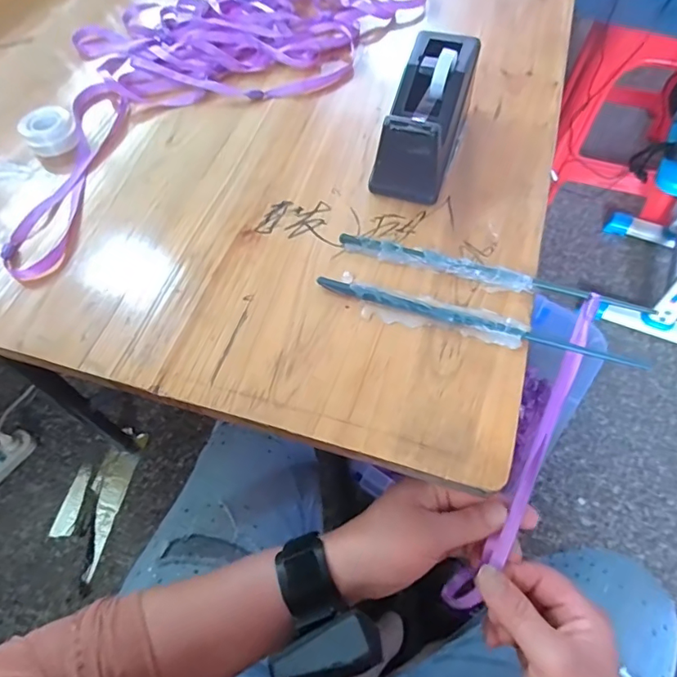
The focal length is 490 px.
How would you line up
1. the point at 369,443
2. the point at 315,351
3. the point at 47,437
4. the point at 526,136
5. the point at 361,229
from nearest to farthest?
1. the point at 369,443
2. the point at 315,351
3. the point at 361,229
4. the point at 526,136
5. the point at 47,437

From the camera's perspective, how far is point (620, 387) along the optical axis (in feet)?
3.588

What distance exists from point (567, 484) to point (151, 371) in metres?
0.919

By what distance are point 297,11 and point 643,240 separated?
1.109 m

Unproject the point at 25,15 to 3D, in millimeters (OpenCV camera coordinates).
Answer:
(-398, -411, 621)

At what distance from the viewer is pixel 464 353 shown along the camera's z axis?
1.126 ft

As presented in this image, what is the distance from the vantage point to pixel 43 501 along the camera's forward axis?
3.355 feet

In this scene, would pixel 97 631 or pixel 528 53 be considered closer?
pixel 97 631

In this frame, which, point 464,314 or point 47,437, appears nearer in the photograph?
point 464,314

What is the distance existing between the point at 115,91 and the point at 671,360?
3.988 ft

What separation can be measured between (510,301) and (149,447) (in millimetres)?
943

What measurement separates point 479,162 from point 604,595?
463mm

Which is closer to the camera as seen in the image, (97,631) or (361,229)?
(97,631)

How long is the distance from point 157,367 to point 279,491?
0.293m

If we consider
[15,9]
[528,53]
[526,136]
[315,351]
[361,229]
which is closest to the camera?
[315,351]

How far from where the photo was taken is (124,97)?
51.5 cm

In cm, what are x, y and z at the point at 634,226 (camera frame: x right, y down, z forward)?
(79.1, -30.0, 130.3)

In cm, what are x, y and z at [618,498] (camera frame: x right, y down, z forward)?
(55.6, 31.8, 97.0)

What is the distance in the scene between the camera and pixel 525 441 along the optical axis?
917 millimetres

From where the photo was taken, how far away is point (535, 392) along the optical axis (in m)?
0.981

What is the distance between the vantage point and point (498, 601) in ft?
1.025

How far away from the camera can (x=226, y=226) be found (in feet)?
1.361

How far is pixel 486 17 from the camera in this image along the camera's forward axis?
1.910 ft
